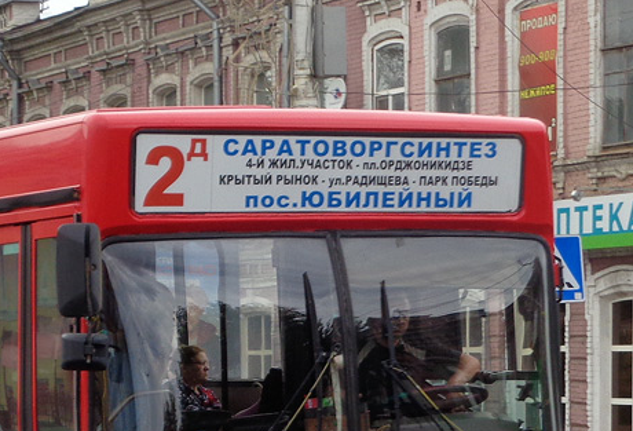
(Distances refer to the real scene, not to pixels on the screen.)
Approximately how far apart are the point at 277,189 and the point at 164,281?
669 millimetres

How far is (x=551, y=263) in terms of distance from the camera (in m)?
8.98

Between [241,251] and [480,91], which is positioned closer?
[241,251]

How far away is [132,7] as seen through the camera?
37.5 meters

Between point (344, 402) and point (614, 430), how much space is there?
1942 centimetres

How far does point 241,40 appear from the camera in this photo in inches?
1331

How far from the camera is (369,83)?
31395 mm

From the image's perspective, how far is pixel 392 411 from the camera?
27.4 ft

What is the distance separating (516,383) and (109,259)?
75.8 inches

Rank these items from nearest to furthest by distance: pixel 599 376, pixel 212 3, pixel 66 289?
pixel 66 289, pixel 599 376, pixel 212 3

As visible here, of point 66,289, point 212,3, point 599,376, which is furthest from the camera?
point 212,3

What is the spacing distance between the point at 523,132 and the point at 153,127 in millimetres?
1817

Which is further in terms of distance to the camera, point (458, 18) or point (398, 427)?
point (458, 18)

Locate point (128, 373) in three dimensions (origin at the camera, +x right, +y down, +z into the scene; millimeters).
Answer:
(-777, 653, 8039)

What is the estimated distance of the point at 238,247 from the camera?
8290 millimetres

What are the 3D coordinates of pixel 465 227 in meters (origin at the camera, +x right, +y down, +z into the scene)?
(0.67, 0.06, 8.79)

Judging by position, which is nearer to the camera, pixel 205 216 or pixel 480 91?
pixel 205 216

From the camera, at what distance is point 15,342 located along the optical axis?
8.81 m

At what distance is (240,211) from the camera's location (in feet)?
27.4

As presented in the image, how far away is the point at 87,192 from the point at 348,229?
1145 millimetres

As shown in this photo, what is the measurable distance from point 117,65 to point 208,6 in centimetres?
391

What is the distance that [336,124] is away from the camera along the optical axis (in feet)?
28.4

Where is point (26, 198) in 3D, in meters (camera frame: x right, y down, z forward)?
(-1.31, -0.08, 8.80)
